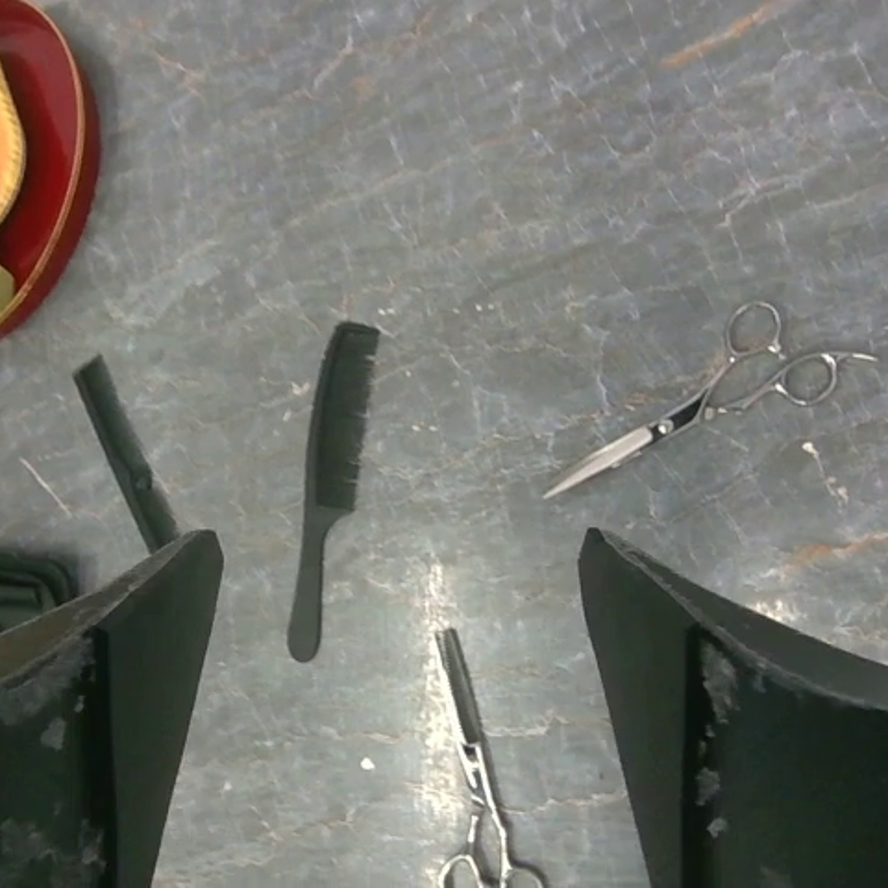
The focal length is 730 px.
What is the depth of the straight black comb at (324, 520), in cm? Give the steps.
True span ≈ 20.6 cm
Endpoints: (304, 662), (352, 323)
Apparent span = √((352 − 304)² + (662 − 323)²) = 342 px
Depth = focal length × true span / apparent span = 730 × 20.6 / 342 = 44.0 cm
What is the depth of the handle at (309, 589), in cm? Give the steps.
True span ≈ 8.8 cm
Endpoints: (300, 661), (319, 514)
Apparent span = √((319 − 300)² + (661 − 514)²) = 148 px
Depth = focal length × true span / apparent span = 730 × 8.8 / 148 = 43.4 cm
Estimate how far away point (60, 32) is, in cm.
52.7
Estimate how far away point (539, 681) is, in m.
0.380
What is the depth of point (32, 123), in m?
0.561
